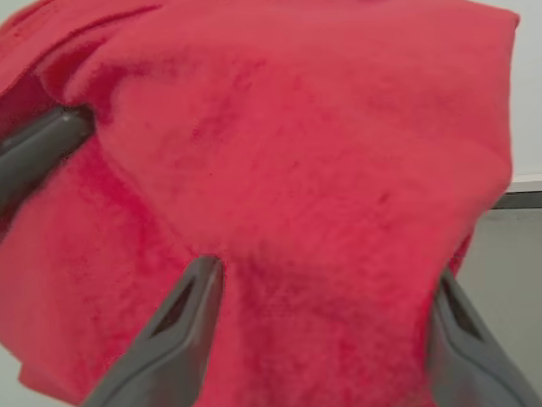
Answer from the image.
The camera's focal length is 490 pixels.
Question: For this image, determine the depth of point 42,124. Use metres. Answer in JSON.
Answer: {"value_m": 0.163}

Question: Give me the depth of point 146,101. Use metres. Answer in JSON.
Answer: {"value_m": 0.139}

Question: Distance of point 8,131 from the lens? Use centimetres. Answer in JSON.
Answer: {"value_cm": 16.5}

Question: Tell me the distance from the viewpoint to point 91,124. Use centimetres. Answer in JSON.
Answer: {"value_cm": 16.1}

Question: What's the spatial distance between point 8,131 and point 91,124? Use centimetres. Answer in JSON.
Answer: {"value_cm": 2.8}

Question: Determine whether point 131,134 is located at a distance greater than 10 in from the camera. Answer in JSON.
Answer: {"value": false}

